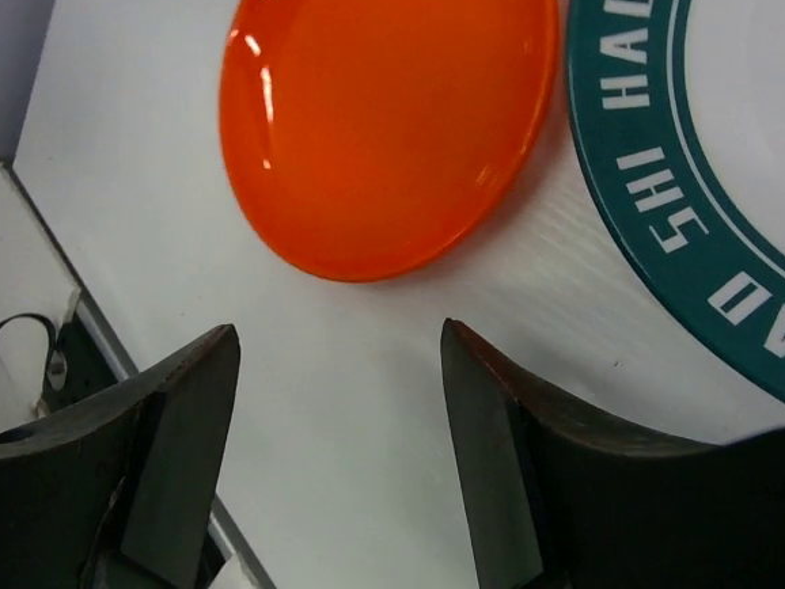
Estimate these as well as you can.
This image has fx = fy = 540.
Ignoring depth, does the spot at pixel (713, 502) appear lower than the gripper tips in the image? Yes.
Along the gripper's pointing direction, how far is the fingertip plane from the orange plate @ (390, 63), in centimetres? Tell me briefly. Roughly 10.4 centimeters.
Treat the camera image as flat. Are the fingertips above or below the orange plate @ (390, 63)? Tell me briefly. In the camera image, the fingertips are below the orange plate @ (390, 63).
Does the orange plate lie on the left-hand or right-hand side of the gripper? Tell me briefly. Right, that's it.
